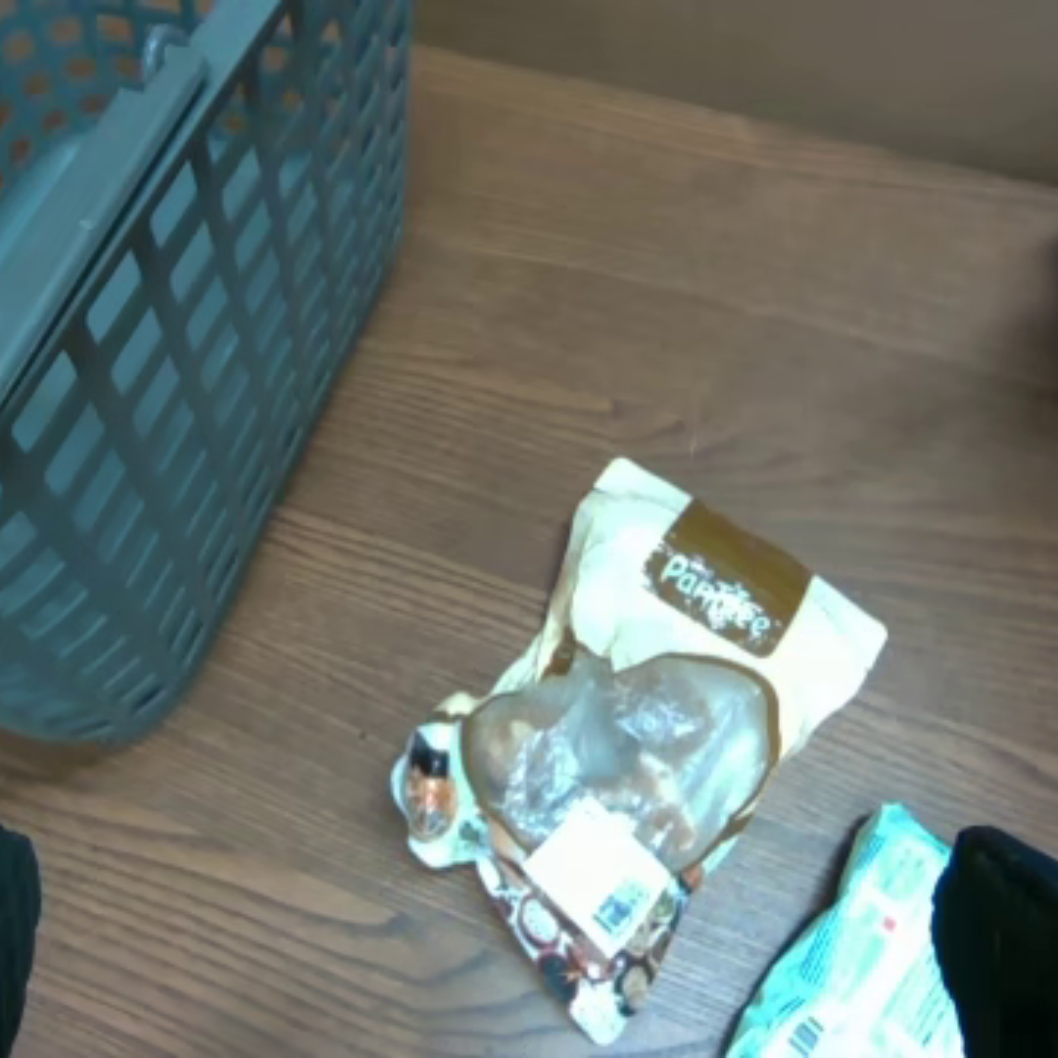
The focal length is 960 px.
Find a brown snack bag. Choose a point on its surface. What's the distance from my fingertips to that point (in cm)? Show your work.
Where the fingertips would meet: pixel (467, 869), depth: about 9.5 cm
Brown snack bag: pixel (580, 780), depth: about 38.8 cm
Forward = object depth - fingertip depth = 38.8 - 9.5 = 29.3 cm
Right of the fingertips: about 4.3 cm
Down from the fingertips: about 6.7 cm
Total distance = sqrt(forward^2 + right^2 + down^2) = sqrt(29.3^2 + 4.3^2 + 6.7^2) = 30.4 cm
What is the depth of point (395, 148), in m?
0.459
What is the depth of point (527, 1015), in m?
0.382
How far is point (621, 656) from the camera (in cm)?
42.2
